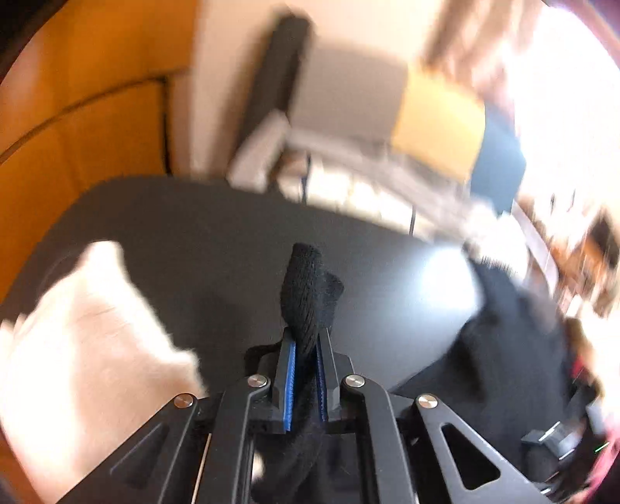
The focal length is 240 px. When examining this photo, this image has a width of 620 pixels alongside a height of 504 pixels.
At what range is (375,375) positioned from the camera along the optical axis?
0.759ft

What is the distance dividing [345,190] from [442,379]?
0.538 meters

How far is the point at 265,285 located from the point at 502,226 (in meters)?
1.082

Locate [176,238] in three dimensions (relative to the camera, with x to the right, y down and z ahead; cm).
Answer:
(-17.9, -4.4, 29.7)

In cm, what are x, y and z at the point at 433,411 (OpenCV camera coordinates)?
(4.1, 4.5, 5.8)

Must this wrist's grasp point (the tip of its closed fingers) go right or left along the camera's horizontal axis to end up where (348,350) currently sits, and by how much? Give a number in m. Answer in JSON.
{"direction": "right", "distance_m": 0.048}

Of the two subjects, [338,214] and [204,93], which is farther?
[204,93]

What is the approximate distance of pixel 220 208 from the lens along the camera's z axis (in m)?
0.352

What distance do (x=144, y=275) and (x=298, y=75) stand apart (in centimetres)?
85.2

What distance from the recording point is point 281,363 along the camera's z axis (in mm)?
89

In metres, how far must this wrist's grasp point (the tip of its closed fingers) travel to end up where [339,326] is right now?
0.144

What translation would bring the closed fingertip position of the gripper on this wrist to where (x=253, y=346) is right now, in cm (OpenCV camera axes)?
(-5.0, 4.2, 9.5)

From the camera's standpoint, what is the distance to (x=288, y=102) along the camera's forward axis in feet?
2.438

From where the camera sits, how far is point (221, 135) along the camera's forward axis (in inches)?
40.22

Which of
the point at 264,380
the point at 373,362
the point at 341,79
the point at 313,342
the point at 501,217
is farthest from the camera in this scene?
the point at 501,217

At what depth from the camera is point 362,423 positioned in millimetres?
60

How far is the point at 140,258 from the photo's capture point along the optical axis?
0.859 feet

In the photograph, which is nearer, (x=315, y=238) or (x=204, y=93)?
(x=315, y=238)

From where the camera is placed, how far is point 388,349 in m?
0.256

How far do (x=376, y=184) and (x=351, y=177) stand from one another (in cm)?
7.9

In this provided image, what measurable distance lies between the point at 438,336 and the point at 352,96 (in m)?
0.826

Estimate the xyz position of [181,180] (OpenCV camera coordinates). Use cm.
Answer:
(-23.1, -16.8, 38.3)

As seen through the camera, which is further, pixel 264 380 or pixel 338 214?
pixel 338 214

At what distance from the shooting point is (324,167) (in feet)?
2.175

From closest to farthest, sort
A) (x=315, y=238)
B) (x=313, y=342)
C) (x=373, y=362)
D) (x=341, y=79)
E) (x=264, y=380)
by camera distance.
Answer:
(x=264, y=380)
(x=313, y=342)
(x=373, y=362)
(x=315, y=238)
(x=341, y=79)

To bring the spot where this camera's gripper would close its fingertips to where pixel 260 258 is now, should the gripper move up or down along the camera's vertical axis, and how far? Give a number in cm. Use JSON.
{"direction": "up", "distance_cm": 4.9}
